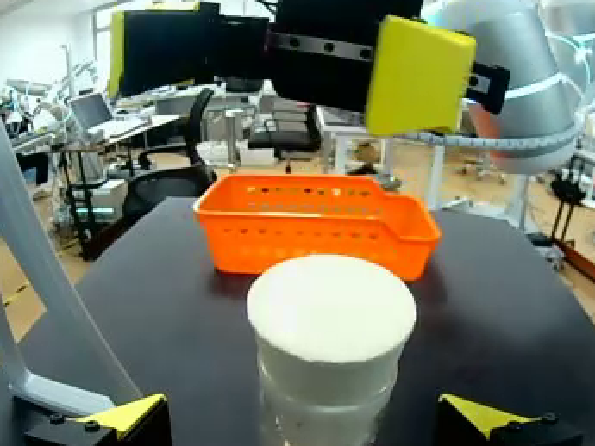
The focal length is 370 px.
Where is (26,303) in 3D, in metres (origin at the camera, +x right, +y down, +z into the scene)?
(-1.500, 0.396, 1.582)

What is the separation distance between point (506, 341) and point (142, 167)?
2.350 m

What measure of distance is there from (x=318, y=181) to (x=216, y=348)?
29.4 centimetres

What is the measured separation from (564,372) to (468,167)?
4.168 m

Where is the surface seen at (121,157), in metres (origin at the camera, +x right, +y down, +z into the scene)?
(-1.549, -0.616, 2.957)

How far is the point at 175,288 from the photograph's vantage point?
0.423 meters

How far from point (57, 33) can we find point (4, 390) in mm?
6186

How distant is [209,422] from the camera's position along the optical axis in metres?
0.251

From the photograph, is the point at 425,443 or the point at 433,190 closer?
the point at 425,443

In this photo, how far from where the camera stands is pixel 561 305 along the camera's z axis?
1.257 feet

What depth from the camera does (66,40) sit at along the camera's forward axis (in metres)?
4.484

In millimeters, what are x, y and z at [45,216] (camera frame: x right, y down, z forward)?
(-2271, -132, 2753)

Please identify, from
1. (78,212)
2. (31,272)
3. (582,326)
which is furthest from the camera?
(78,212)

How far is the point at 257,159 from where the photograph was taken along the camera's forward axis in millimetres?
3631

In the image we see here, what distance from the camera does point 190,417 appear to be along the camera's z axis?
255mm

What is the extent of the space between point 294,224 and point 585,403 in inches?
14.41

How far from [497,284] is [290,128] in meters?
2.736

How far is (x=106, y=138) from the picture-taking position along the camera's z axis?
1670 millimetres

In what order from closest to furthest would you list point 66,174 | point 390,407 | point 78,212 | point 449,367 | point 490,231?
point 390,407 → point 449,367 → point 490,231 → point 66,174 → point 78,212

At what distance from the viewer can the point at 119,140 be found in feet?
5.658

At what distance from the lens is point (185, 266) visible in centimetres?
47.0

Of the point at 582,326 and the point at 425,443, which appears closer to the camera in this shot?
the point at 425,443

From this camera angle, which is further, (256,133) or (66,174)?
(256,133)
